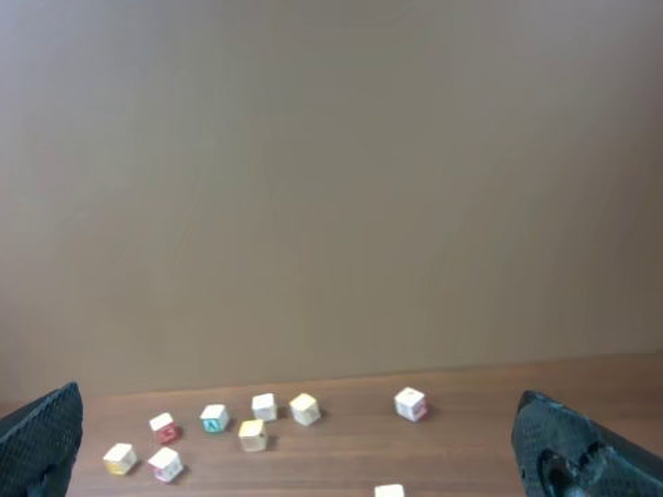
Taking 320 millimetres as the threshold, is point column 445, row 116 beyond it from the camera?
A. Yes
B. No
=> A
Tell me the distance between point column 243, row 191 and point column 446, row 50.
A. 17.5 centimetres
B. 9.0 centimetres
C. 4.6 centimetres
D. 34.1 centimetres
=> D
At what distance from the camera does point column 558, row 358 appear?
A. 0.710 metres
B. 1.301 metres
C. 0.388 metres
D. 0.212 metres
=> A
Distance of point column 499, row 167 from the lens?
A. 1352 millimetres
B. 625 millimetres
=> B
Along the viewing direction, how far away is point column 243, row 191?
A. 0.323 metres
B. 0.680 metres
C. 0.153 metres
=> B
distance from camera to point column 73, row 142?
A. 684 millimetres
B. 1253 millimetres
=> A
